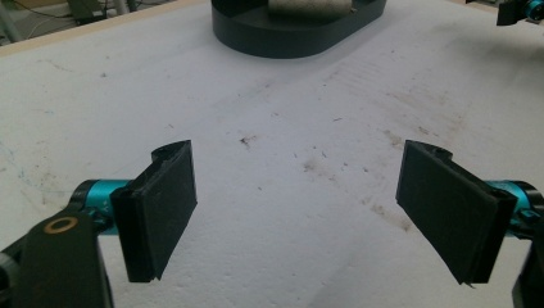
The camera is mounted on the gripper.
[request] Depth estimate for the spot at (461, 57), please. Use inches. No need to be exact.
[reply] 13 inches
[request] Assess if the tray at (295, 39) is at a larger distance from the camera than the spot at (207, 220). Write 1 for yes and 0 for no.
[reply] 1
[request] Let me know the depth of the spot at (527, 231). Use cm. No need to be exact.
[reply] 7 centimetres
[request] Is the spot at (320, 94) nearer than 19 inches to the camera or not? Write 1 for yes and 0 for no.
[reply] 1
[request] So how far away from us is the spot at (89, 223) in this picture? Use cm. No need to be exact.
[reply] 6 centimetres
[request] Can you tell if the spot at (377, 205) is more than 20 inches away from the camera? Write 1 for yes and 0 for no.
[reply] 0
